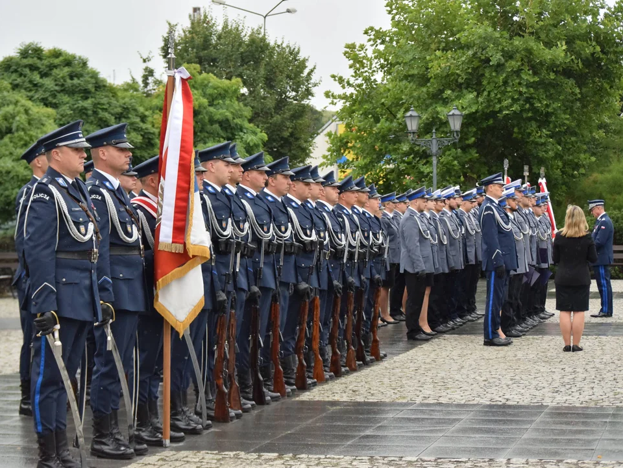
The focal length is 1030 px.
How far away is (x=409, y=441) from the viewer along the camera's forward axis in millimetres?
7660

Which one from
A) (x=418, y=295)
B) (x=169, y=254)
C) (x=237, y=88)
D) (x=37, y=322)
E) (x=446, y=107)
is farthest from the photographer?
(x=237, y=88)

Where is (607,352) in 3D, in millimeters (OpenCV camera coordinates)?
(3820, 1527, 13321)

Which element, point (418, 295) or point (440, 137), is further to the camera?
point (440, 137)

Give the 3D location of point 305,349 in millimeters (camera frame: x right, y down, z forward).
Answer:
(-59, 1227, 11024)

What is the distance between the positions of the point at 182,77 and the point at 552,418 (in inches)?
160

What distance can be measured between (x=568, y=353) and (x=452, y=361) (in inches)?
68.3

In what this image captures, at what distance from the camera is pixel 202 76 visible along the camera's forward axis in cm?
4031

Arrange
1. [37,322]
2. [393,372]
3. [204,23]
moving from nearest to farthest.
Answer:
[37,322]
[393,372]
[204,23]

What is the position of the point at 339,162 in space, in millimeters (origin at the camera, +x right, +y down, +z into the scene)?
(1077, -2710, 39463)

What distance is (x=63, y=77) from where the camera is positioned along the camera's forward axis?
30748 mm

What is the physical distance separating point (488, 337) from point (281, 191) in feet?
16.8

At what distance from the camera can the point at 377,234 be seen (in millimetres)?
13167

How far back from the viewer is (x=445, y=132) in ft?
111

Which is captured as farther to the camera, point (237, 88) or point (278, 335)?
point (237, 88)

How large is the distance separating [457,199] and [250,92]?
31427 mm

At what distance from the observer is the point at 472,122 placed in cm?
3397

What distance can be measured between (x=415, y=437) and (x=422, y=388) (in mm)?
2487

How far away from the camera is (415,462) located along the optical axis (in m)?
6.91

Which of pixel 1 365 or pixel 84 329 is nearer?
pixel 84 329

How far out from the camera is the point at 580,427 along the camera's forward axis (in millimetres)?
8120

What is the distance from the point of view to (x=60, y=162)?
681 cm

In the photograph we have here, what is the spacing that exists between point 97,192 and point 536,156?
2812 cm
